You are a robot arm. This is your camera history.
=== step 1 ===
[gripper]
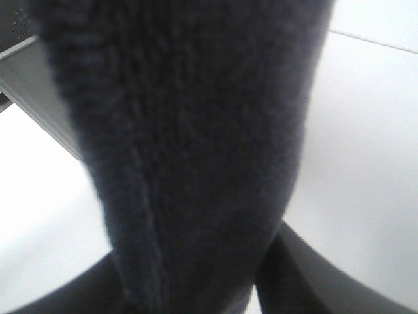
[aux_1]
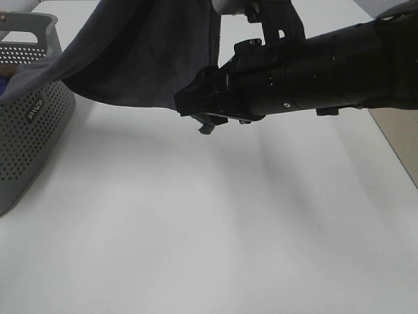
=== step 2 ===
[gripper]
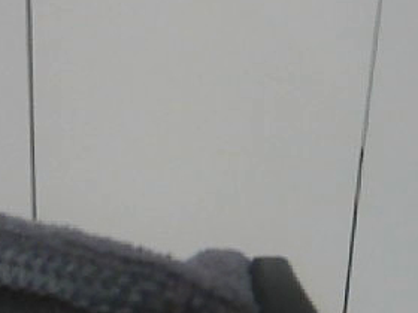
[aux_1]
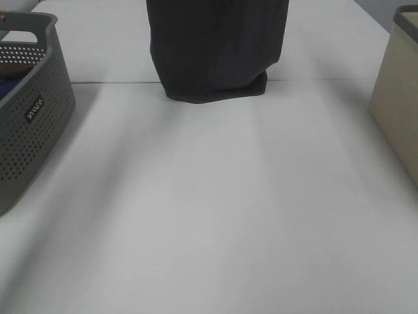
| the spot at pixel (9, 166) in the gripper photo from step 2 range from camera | 90.2 centimetres |
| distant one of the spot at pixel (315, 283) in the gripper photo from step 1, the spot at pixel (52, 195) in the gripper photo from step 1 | the spot at pixel (52, 195) in the gripper photo from step 1 |
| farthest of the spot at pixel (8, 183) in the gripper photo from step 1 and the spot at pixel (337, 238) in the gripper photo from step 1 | the spot at pixel (8, 183) in the gripper photo from step 1 |
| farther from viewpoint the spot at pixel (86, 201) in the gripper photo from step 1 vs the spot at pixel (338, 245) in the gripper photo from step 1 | the spot at pixel (86, 201) in the gripper photo from step 1 |
